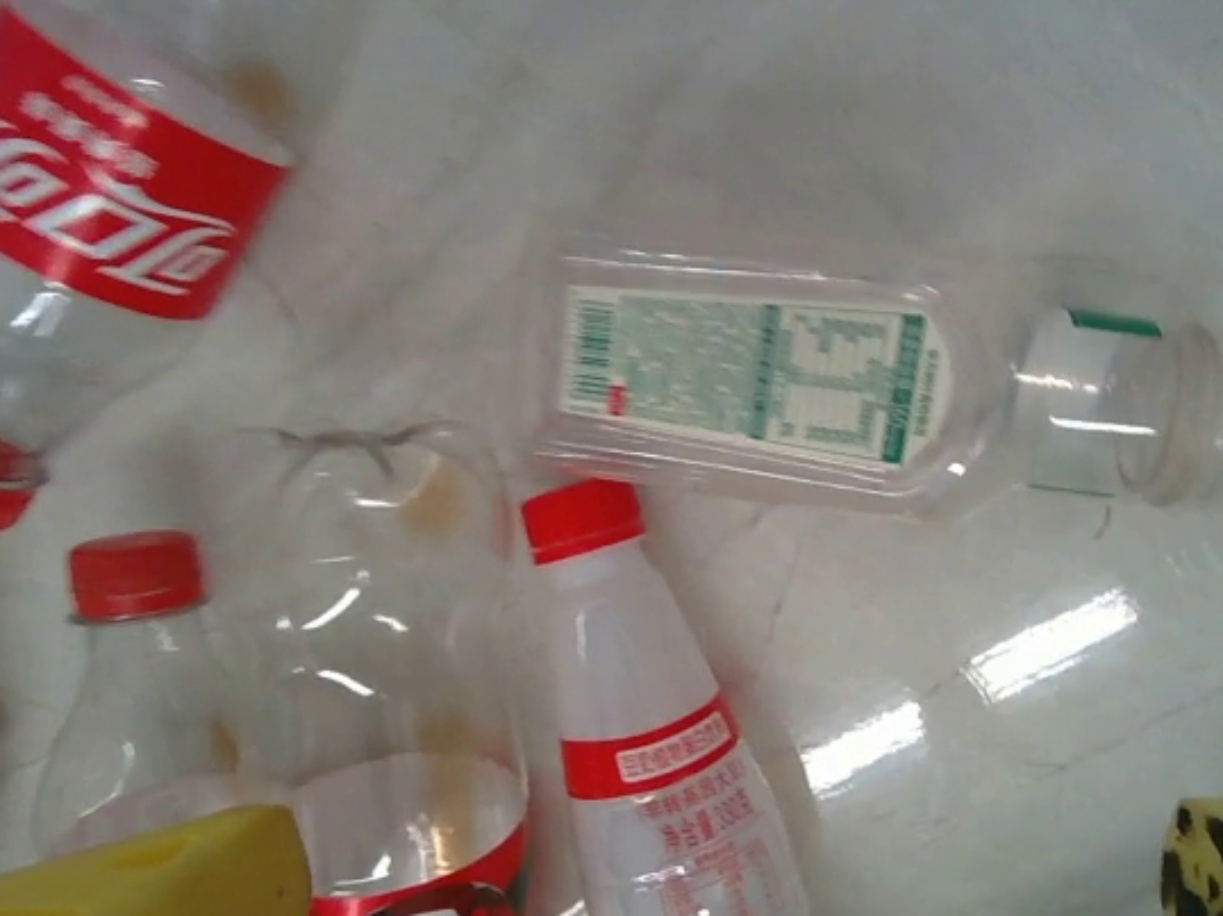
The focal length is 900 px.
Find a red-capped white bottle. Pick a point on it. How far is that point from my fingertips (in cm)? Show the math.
Where the fingertips would meet: at (731, 848), depth: about 9.3 cm
Red-capped white bottle: at (671, 803), depth: about 21.1 cm
Ahead = object depth - fingertip depth = 21.1 - 9.3 = 11.8 cm
Right of the fingertips: about -1.2 cm
Down from the fingertips: about 3.4 cm
Total distance = sqrt(ahead^2 + right^2 + down^2) = sqrt(11.8^2 + (-1.2)^2 + 3.4^2) = 12.3 cm
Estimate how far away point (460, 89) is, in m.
0.230
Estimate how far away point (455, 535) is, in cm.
25.4
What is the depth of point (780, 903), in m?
0.220
